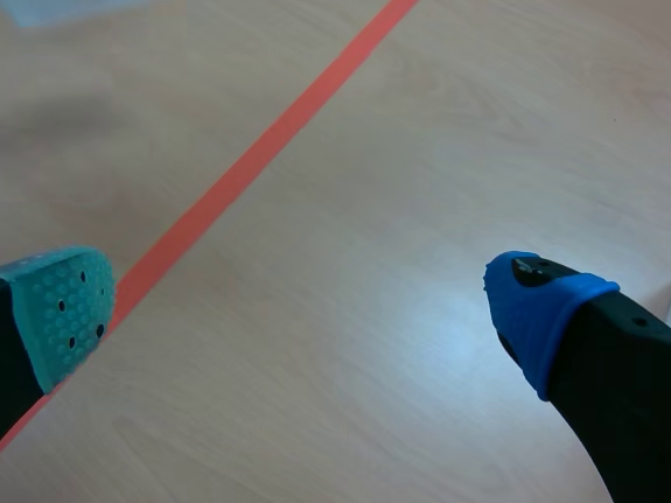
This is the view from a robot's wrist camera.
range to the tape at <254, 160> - 34.0 centimetres.
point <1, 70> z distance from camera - 36.3 centimetres.
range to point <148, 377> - 27.2 centimetres.
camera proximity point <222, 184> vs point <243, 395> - Point <243, 395>.
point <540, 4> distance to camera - 43.2 centimetres.
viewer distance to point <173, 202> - 32.2 centimetres.
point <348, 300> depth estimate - 30.0 centimetres.
